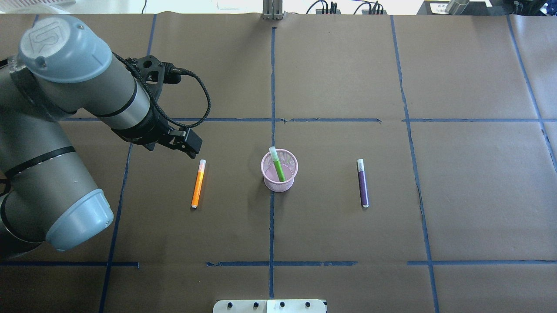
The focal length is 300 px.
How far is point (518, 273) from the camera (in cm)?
75.8
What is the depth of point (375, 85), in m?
0.941
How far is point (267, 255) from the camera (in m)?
0.763
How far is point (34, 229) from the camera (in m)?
0.355
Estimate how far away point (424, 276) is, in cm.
75.1
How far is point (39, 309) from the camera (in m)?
0.708
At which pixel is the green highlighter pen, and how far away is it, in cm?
(273, 151), 75.4 cm
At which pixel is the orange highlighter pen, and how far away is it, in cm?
(202, 165), 84.1 cm
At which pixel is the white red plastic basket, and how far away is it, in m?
(6, 6), 1.141 m
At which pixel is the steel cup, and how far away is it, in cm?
(454, 7), 106.7 cm
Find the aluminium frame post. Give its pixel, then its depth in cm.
(272, 9), 99.2 cm
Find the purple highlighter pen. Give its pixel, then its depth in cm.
(363, 186), 81.6 cm
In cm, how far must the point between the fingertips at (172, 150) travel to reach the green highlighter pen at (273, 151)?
24.2
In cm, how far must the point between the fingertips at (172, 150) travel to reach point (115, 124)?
19.4
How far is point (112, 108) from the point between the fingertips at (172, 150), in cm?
23.0
